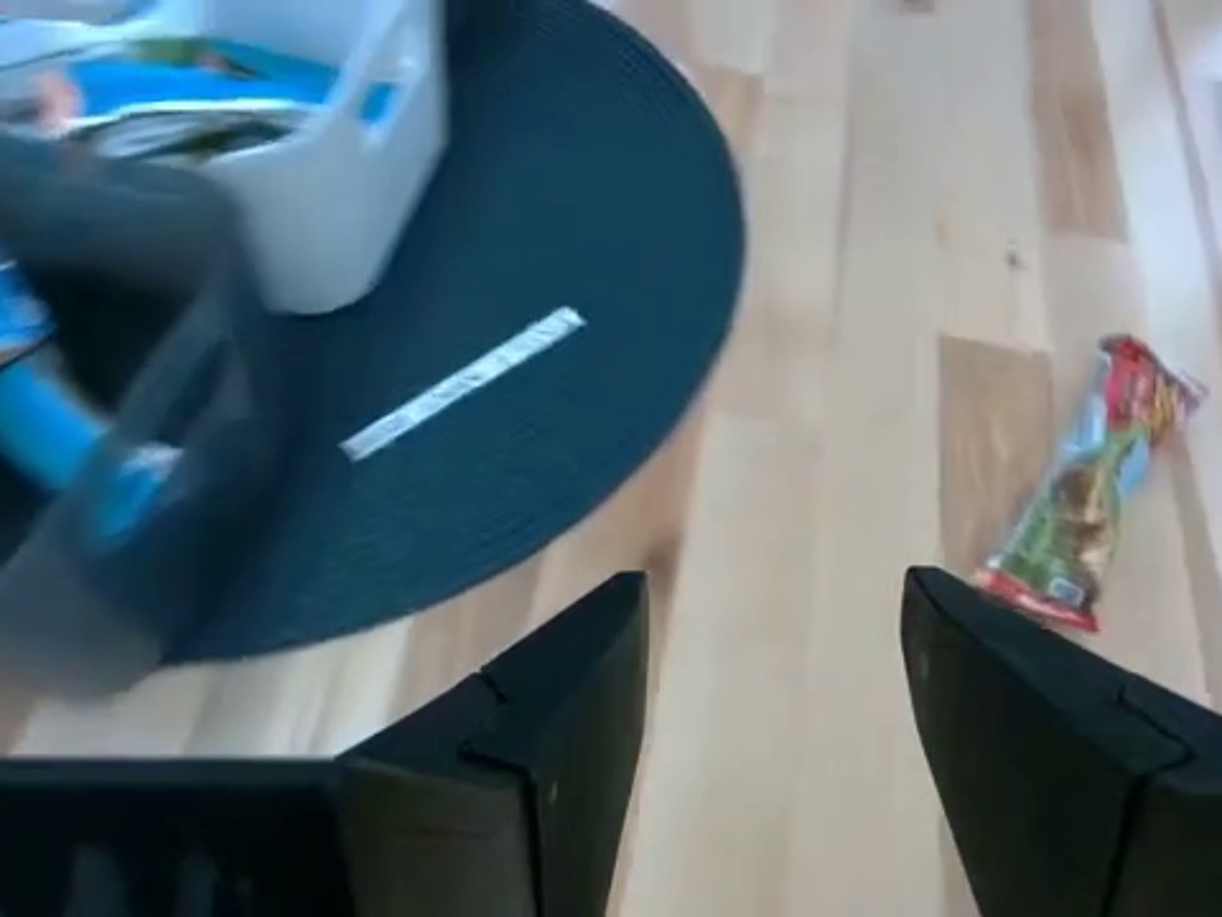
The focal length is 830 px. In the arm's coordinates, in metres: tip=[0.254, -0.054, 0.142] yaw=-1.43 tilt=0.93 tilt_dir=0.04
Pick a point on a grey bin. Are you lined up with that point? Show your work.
Grey bin: pixel (70, 615)
Where the gripper would land if it went straight down: (671, 820)
Gap right in the picture ≈ -0.150 m
Gap up in the picture ≈ 0.033 m
Picture right, in the arm's axes = (cos(yaw), sin(yaw)) = (cos(-1.43), sin(-1.43)) = (0.140, -0.990)
Picture up, in the arm's axes = (-sin(yaw), cos(yaw)) = (0.990, 0.140)
Move = gap right × picture right + gap up × picture up = -0.150 × (0.140, -0.990) + 0.033 × (0.990, 0.140) = (0.012, 0.153) m
New position = tip + move = (0.254, -0.054) + (0.012, 0.153) = (0.266, 0.099) m
Length of the move = √(0.012² + 0.153²) = 0.153 m
Lined up (within 0.02 m)? 0.153 ≥ 0.02, so no
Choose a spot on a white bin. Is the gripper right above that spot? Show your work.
White bin: pixel (324, 187)
Where the gripper would land if it went straight down: (671, 820)
Gap right in the picture ≈ -0.121 m
Gap up in the picture ≈ 0.174 m
Picture right, in the arm's axes = (cos(yaw), sin(yaw)) = (cos(-1.43), sin(-1.43)) = (0.140, -0.990)
Picture up, in the arm's axes = (-sin(yaw), cos(yaw)) = (0.990, 0.140)
Move = gap right × picture right + gap up × picture up = -0.121 × (0.140, -0.990) + 0.174 × (0.990, 0.140) = (0.155, 0.144) m
New position = tip + move = (0.254, -0.054) + (0.155, 0.144) = (0.409, 0.090) m
Length of the move = √(0.155² + 0.144²) = 0.212 m
Lined up (within 0.02 m)? 0.212 ≥ 0.02, so no
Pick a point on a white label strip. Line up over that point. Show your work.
White label strip: pixel (561, 322)
Where the gripper would land if it went straight down: (671, 820)
Gap right in the picture ≈ -0.048 m
Gap up in the picture ≈ 0.176 m
Picture right, in the arm's axes = (cos(yaw), sin(yaw)) = (cos(-1.43), sin(-1.43)) = (0.140, -0.990)
Picture up, in the arm's axes = (-sin(yaw), cos(yaw)) = (0.990, 0.140)
Move = gap right × picture right + gap up × picture up = -0.048 × (0.140, -0.990) + 0.176 × (0.990, 0.140) = (0.168, 0.072) m
New position = tip + move = (0.254, -0.054) + (0.168, 0.072) = (0.422, 0.018) m
Length of the move = √(0.168² + 0.072²) = 0.183 m
Lined up before the move (within 0.02 m)? 0.183 ≥ 0.02, so no
